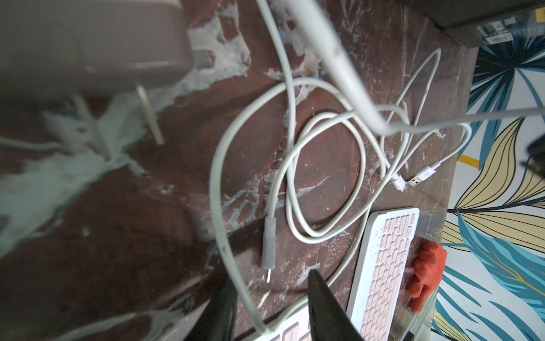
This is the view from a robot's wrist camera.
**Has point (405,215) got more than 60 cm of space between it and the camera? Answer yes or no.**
no

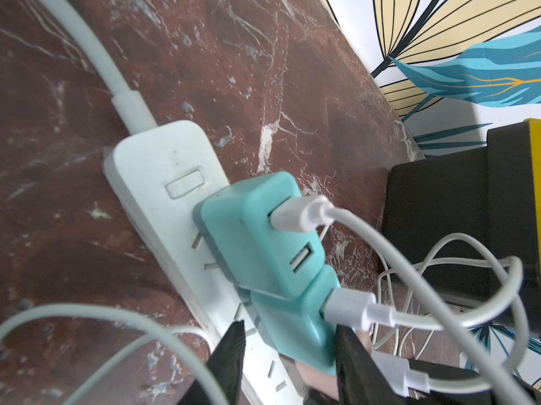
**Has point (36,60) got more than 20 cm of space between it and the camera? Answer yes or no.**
no

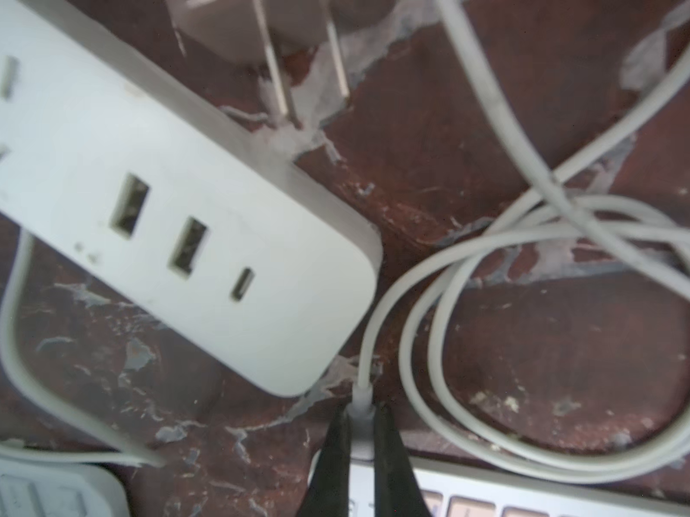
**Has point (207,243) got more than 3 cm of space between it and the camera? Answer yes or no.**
yes

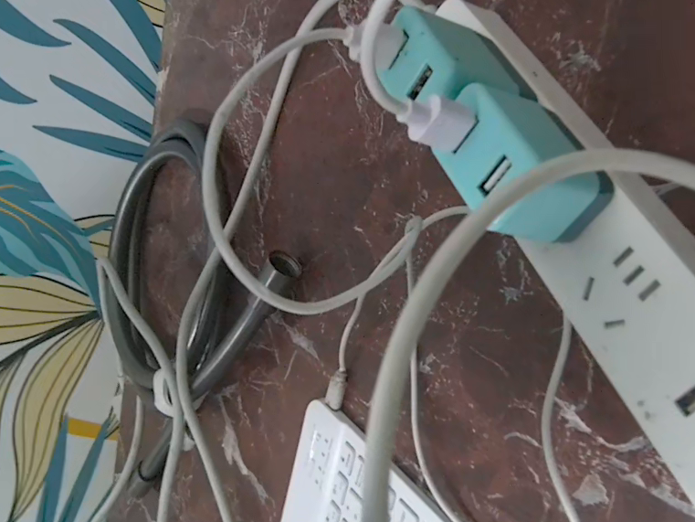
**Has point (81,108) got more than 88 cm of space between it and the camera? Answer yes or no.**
no

